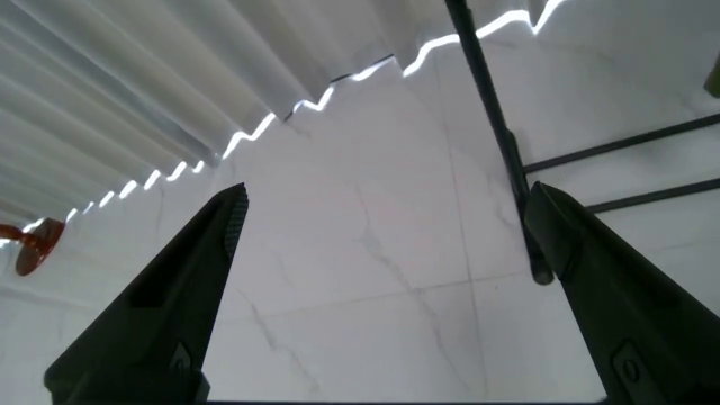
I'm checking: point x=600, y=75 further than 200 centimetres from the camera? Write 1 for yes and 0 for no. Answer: 0
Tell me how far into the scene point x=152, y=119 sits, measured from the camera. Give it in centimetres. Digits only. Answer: 142.3
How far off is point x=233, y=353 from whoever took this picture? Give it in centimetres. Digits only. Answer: 106.3
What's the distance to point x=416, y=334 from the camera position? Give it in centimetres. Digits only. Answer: 84.1
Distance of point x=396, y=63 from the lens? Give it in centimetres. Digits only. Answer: 129.2
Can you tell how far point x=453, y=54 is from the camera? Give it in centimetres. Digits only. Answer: 120.7
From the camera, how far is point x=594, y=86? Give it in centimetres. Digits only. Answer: 91.1
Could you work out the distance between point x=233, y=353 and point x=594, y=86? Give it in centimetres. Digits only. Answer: 121.3
